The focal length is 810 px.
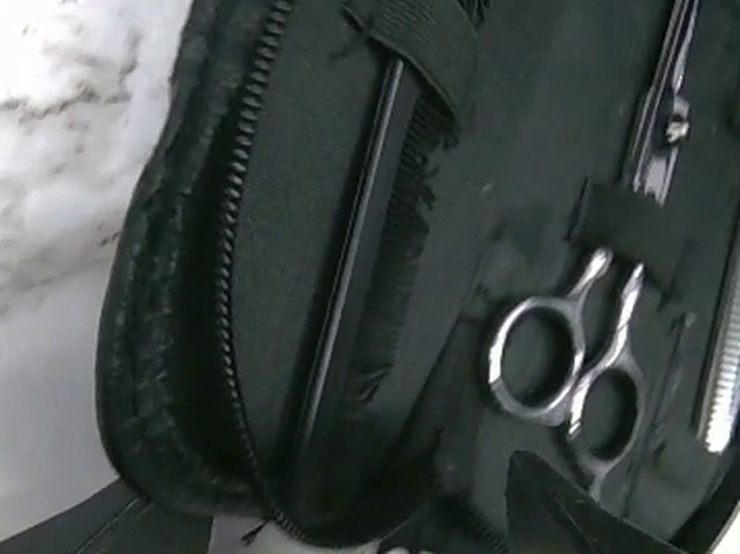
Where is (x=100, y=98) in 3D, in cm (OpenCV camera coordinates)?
(-4.7, -3.1, 14.5)

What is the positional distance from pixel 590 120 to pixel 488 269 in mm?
42

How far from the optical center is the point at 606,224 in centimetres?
18.7

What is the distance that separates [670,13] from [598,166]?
0.041 metres

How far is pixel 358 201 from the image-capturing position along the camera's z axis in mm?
133

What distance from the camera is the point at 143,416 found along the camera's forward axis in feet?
0.348

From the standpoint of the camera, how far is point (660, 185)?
0.641ft

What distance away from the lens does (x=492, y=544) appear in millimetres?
173

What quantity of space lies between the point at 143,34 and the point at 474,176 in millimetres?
68

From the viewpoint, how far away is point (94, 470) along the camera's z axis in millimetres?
144

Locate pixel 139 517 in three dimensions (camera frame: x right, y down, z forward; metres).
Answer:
(-0.030, 0.031, 0.104)

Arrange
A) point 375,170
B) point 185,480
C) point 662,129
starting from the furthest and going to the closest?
point 662,129 → point 375,170 → point 185,480

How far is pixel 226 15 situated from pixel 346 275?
4.2 centimetres

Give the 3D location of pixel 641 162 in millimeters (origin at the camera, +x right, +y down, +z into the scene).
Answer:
(64, -27, 192)

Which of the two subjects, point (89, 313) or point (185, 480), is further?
point (89, 313)

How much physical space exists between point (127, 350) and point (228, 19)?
4.8 centimetres

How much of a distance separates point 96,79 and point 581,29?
10.1 centimetres

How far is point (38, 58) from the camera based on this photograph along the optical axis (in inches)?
5.51

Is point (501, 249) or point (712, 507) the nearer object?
point (501, 249)

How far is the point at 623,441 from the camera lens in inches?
7.58

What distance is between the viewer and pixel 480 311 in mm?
172

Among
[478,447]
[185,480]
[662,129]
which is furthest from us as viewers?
[662,129]

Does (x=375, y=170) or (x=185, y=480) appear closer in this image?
(x=185, y=480)
